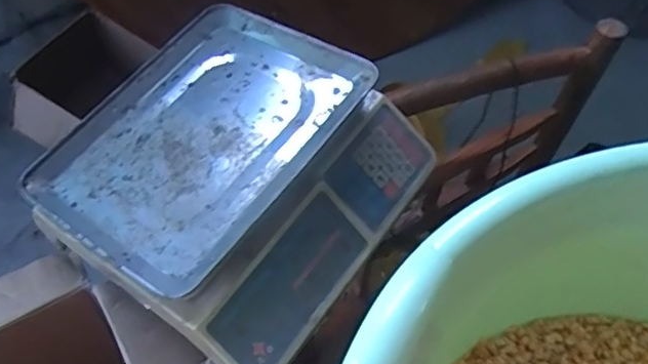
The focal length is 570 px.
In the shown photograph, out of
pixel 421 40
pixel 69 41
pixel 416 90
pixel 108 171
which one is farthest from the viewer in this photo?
pixel 421 40

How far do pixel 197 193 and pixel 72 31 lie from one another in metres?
0.767

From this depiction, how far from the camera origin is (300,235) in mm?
566

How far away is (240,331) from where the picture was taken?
1.718 feet

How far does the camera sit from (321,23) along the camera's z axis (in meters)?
1.387

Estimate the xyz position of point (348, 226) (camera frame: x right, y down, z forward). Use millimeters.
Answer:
(23, 47, 599)

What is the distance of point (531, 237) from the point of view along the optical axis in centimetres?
45.4

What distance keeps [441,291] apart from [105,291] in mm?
455

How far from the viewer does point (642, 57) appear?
137.8cm

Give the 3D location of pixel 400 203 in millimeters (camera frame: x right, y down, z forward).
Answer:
(83, 26, 652)

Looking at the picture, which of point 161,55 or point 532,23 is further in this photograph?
point 532,23

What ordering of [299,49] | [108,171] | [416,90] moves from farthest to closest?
1. [416,90]
2. [299,49]
3. [108,171]

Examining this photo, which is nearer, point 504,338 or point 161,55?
point 504,338

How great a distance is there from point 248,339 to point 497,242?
0.803 ft

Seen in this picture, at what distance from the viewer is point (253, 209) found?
0.540 m

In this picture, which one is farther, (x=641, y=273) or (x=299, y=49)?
(x=299, y=49)

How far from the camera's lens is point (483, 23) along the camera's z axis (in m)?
1.462

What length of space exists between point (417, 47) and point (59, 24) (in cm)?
83.4

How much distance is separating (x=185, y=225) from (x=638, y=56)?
122.2 cm

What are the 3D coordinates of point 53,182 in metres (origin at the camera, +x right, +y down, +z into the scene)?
(-0.289, 0.000, 0.587)

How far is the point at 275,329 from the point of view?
0.544 m

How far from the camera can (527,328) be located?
1.754 ft

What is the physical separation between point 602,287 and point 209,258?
1.179 ft
